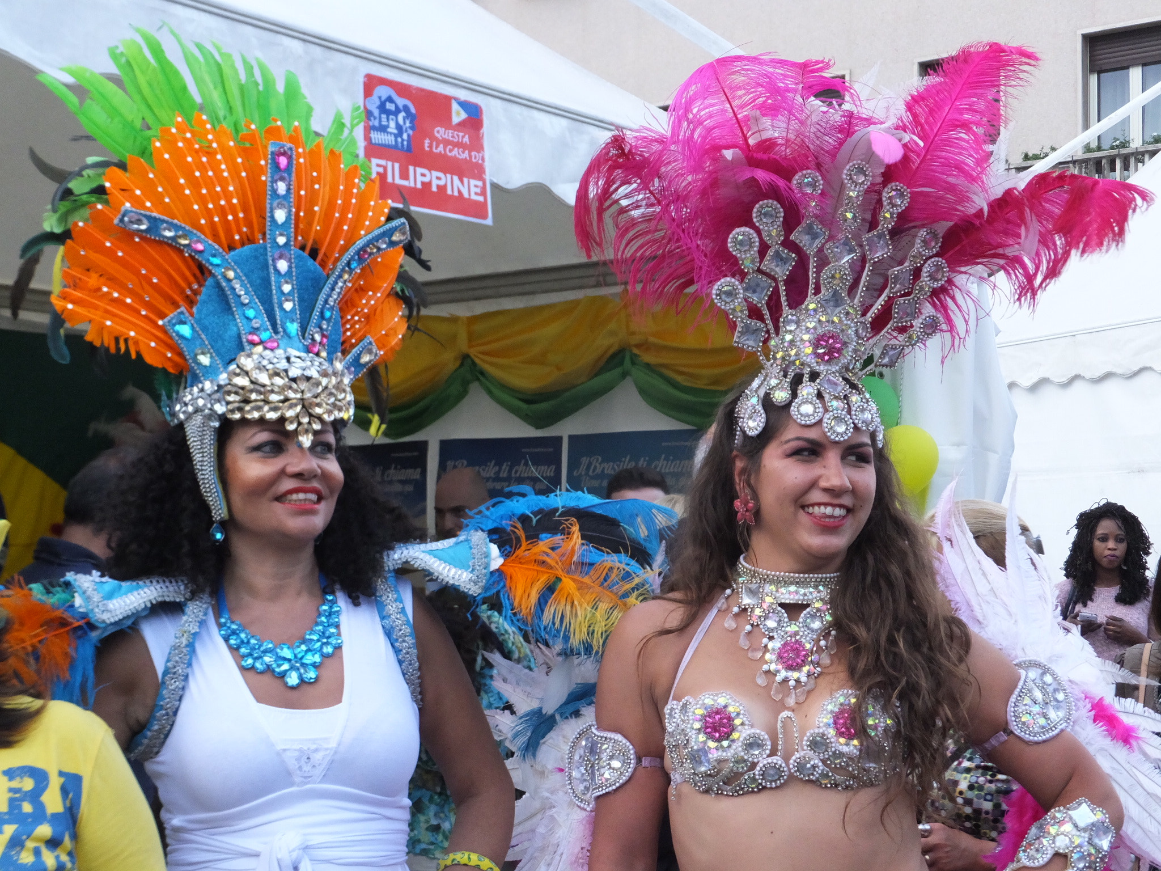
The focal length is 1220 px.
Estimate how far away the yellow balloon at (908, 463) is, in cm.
377.3
